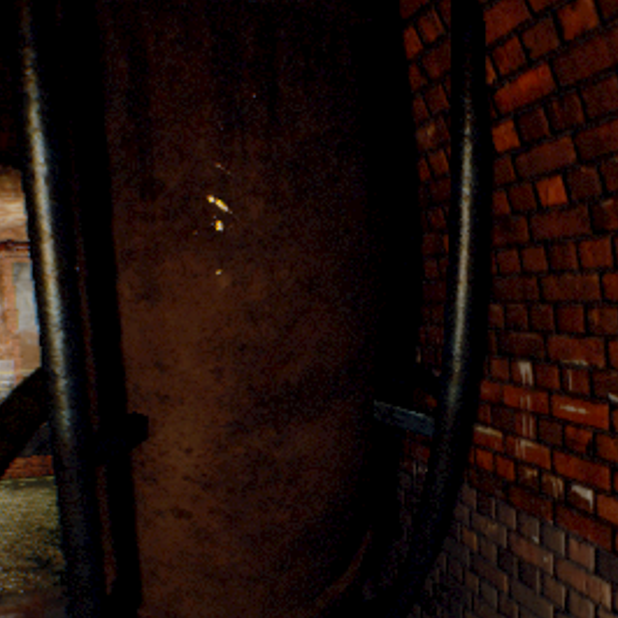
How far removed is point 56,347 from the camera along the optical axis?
1882 millimetres

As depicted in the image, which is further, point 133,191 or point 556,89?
point 133,191

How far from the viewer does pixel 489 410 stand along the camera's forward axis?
2708 millimetres

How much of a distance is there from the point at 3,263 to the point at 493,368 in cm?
1941

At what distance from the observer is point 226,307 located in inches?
81.3

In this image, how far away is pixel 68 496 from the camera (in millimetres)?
1991

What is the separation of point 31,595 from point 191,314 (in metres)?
7.62

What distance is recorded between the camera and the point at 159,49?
204cm

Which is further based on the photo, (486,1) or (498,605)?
(498,605)

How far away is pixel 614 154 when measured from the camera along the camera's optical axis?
1.82 metres

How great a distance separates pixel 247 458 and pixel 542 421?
3.16 feet

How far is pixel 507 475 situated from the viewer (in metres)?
2.60

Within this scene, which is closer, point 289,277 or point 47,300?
point 47,300

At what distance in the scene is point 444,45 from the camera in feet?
7.68

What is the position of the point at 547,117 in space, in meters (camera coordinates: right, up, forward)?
(0.65, 0.51, 2.04)

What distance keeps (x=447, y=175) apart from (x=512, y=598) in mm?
1570

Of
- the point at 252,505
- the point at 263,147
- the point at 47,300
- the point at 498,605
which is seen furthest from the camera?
the point at 498,605

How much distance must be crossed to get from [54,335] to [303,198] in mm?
708

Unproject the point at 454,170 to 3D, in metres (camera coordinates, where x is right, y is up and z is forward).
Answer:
(0.42, 0.37, 2.13)

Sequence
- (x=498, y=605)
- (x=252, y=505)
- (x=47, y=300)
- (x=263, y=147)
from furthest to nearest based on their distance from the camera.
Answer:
1. (x=498, y=605)
2. (x=252, y=505)
3. (x=263, y=147)
4. (x=47, y=300)

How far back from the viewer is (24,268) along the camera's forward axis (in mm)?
20474

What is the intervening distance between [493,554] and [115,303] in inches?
65.2

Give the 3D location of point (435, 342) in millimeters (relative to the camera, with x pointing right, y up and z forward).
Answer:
(546, -153, 3114)
